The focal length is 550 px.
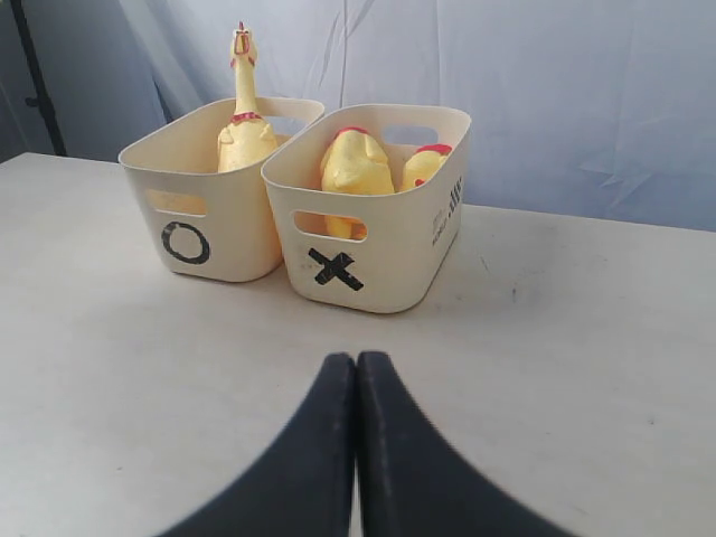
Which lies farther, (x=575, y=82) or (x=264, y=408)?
(x=575, y=82)

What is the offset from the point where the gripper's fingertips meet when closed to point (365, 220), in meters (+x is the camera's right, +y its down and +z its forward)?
(0.009, -0.053, 0.371)

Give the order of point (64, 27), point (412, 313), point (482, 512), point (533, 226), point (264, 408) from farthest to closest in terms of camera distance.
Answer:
point (64, 27) → point (533, 226) → point (412, 313) → point (264, 408) → point (482, 512)

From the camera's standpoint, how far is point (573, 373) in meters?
0.48

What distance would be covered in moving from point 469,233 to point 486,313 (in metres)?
0.16

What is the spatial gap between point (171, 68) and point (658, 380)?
3.101 ft

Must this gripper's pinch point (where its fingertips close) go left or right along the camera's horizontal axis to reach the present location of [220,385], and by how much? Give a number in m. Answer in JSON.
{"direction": "left", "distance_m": 0.122}

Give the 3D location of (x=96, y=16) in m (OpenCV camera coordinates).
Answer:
(-0.490, -0.431, 1.050)

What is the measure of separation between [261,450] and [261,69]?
0.68m

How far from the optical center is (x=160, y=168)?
66.4 cm

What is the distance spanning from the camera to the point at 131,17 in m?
1.02

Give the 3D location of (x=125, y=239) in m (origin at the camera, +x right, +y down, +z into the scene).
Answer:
(-0.311, -0.006, 0.748)

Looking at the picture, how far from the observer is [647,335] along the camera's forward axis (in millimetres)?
514

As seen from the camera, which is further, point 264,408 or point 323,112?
point 323,112

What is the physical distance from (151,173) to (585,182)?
23.05 inches

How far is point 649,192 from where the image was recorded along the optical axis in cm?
76.6

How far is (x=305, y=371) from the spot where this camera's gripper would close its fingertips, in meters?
0.40

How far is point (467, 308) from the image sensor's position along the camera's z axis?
22.31 inches

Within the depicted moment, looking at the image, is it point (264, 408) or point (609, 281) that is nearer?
point (264, 408)

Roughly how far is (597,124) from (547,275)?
0.877 ft

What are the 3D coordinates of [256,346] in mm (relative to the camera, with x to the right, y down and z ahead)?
(-98, 100, 542)

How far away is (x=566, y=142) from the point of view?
777 mm

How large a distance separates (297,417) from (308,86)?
87.3cm

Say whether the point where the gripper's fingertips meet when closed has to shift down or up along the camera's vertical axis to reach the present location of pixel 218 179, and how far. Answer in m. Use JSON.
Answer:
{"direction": "up", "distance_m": 0.096}

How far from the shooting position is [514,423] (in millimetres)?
440

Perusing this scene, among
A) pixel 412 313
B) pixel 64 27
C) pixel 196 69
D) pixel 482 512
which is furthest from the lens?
pixel 64 27

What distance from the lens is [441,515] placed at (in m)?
0.06
